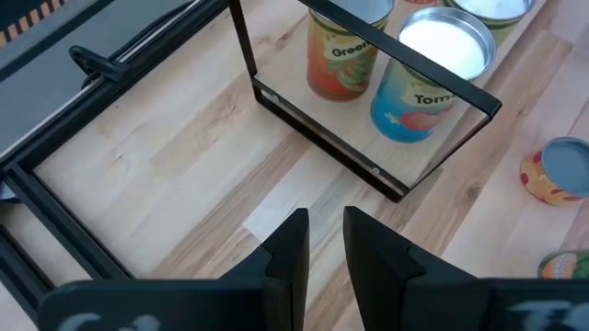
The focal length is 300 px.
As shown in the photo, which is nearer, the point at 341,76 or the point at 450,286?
the point at 450,286

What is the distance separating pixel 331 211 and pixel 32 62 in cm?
177.6

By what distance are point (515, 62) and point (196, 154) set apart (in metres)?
0.413

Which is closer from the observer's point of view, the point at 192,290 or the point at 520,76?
the point at 192,290

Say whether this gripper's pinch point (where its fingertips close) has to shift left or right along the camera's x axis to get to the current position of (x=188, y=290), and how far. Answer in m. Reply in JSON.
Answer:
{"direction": "left", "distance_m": 0.023}

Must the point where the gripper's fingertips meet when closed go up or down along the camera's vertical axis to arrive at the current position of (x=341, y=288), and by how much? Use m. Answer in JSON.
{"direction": "down", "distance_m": 0.096}

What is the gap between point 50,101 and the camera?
1327 millimetres

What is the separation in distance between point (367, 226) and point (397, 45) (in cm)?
11.7

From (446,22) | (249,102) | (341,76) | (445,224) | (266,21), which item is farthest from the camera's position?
(266,21)

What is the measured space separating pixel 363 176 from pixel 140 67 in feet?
0.977

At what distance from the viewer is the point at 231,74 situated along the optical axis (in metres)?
0.374

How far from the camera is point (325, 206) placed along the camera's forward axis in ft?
1.028

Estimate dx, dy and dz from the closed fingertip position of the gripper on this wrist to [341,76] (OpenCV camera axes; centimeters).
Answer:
(3.0, -10.2, 16.0)

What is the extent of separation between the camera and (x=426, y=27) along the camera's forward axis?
0.723ft

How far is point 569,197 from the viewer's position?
28.9 centimetres

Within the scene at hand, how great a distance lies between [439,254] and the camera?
11.63 inches

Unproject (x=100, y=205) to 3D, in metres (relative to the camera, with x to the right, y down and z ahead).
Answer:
(-0.209, 0.039, 0.315)

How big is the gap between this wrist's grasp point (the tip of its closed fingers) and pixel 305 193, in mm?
209

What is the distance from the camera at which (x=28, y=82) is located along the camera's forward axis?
1.363 m

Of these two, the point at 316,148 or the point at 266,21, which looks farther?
the point at 266,21

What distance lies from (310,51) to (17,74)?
1757 millimetres

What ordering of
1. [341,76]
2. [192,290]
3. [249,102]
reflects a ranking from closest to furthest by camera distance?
[192,290]
[341,76]
[249,102]

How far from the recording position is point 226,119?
351mm

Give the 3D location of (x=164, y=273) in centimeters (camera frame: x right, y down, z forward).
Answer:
(-13.0, 10.3, 29.0)

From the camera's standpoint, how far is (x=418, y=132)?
270 mm

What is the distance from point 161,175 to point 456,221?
0.318m

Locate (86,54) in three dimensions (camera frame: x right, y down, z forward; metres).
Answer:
(-0.243, -0.131, 0.340)
